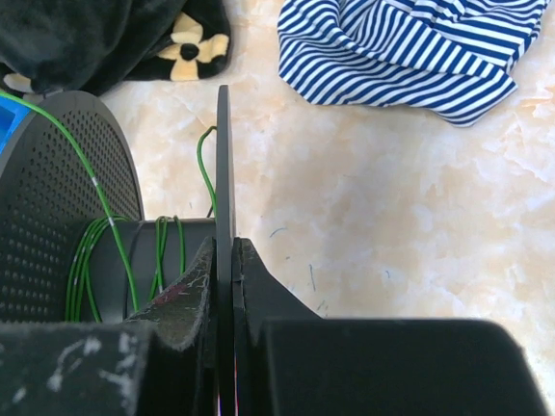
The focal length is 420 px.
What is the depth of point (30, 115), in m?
0.137
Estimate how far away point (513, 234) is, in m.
0.328
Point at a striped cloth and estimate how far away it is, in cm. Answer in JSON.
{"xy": [403, 33], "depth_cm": 35.0}
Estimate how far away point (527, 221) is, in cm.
32.7
